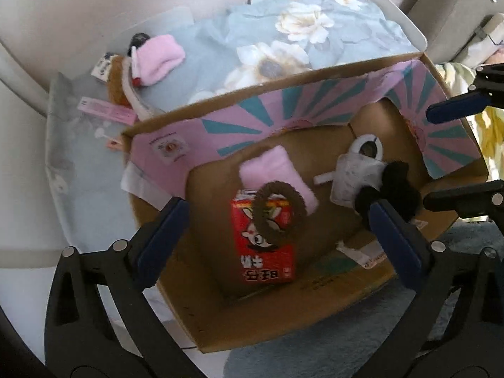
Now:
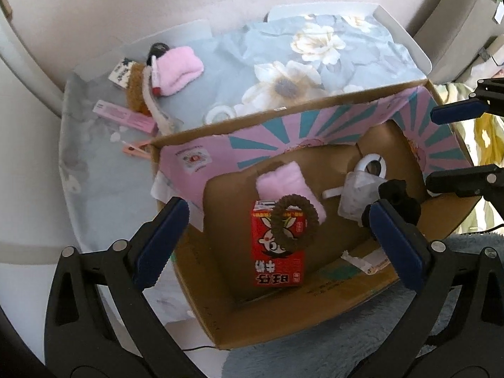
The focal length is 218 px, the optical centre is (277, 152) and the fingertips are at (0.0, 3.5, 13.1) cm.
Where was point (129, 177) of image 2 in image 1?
[113, 173]
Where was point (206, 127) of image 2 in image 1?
[176, 111]
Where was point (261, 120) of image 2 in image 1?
[236, 100]
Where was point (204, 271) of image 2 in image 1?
[186, 268]
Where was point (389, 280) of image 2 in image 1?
[389, 275]
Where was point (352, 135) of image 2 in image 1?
[343, 114]
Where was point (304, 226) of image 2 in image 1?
[291, 216]
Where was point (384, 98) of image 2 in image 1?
[375, 71]
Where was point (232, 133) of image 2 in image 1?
[206, 116]
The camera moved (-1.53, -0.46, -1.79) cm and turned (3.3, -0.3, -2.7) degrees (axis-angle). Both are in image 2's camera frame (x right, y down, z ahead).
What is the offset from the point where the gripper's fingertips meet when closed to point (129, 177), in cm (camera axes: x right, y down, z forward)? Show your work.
Match in image 1: (113, 173)
Lens distortion: too large to triangulate
Depth by eye ≈ 24.0 cm
Right of the camera ≈ -19.8 cm
Down from the camera ≈ 3.4 cm
Offset = (right, down, depth) − fingertips = (-19.8, 3.4, 24.0) − (0.0, 3.5, 13.1) = (-19.8, -0.1, 10.9) cm
Between the fingers? no
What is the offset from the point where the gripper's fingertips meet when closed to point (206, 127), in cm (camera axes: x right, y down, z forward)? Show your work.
Match in image 1: (176, 111)
Lens distortion: too large to triangulate
Depth by eye ≈ 17.3 cm
Right of the camera ≈ -5.9 cm
Down from the camera ≈ -2.1 cm
Offset = (right, down, depth) − fingertips = (-5.9, -2.1, 17.3) − (0.0, 3.5, 13.1) = (-5.9, -5.6, 4.2) cm
Between the fingers? no
